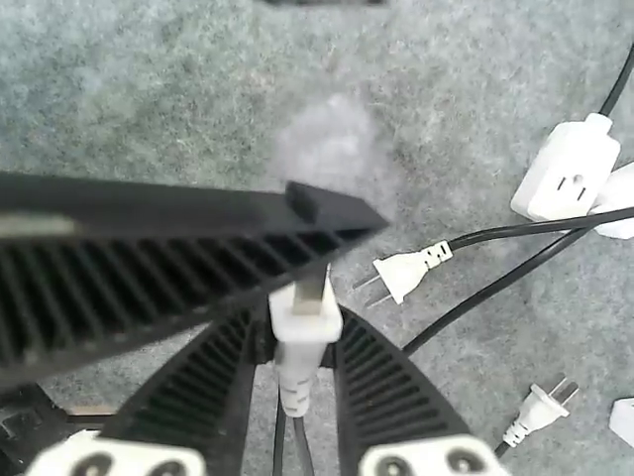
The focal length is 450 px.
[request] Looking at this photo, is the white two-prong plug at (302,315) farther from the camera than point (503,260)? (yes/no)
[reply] No.
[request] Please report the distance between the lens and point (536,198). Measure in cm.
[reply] Depth: 21.7 cm.
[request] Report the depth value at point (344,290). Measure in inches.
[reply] Around 9.3 in.
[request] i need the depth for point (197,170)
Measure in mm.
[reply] I'd estimate 215 mm.
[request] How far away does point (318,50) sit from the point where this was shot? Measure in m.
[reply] Roughly 0.209 m.
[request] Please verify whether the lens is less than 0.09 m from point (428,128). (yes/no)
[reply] No.
